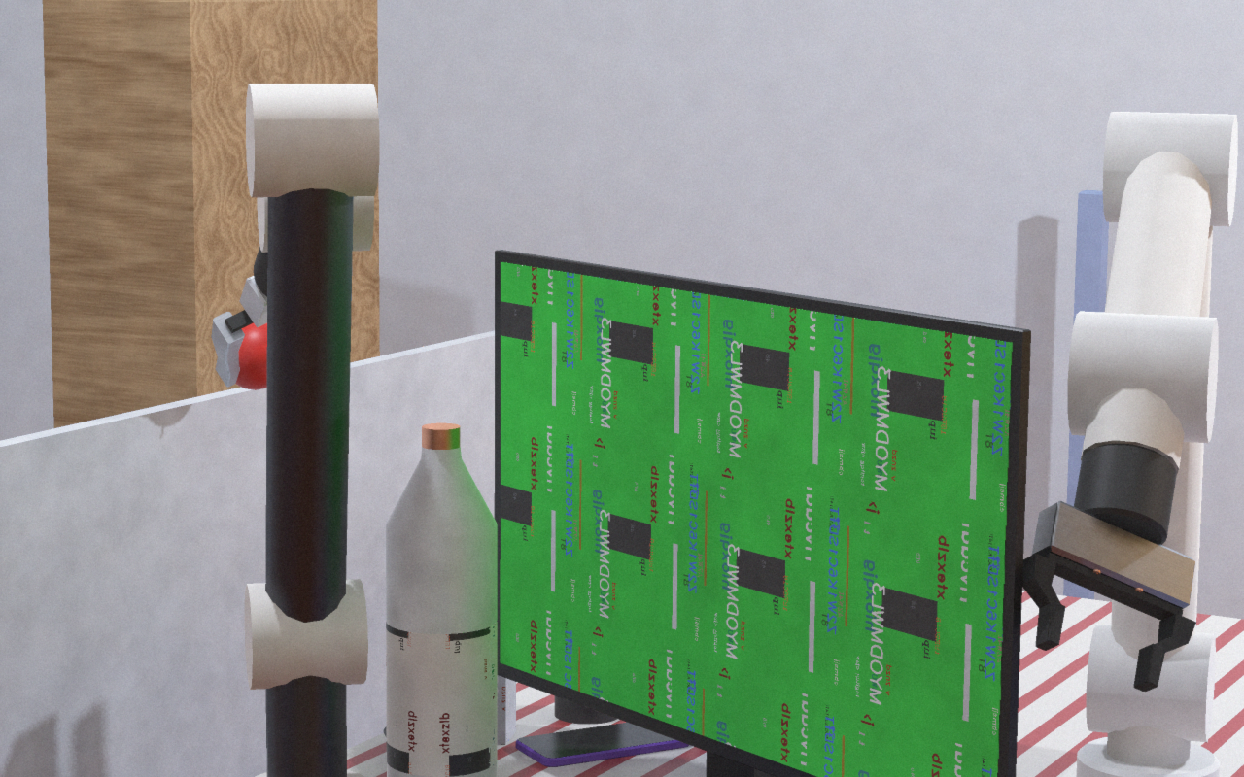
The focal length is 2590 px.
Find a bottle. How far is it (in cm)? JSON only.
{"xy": [441, 620], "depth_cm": 200.9}
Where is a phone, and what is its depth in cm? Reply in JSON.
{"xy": [594, 744], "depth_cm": 222.4}
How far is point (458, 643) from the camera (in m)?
2.015
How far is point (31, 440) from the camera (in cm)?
221.4
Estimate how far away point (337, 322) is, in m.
1.883
